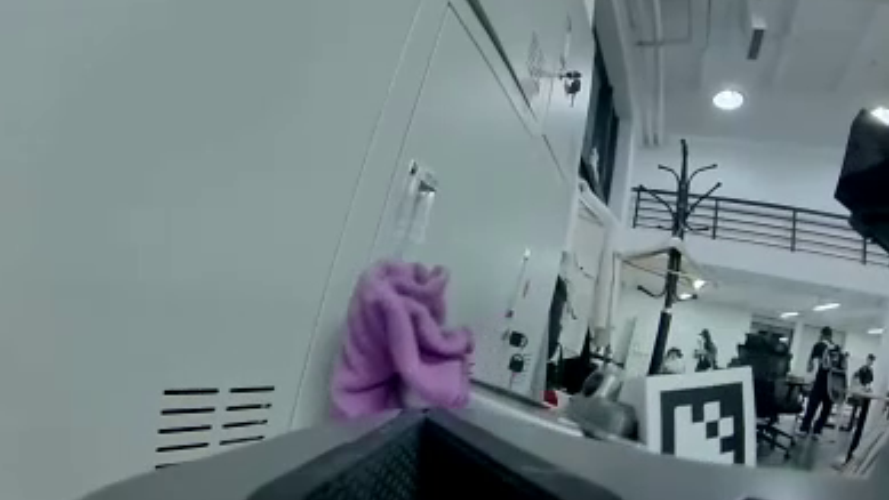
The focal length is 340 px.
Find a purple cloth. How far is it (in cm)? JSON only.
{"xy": [403, 355], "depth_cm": 15.4}
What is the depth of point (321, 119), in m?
0.189
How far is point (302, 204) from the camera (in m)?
0.188
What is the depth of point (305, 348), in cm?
20.5
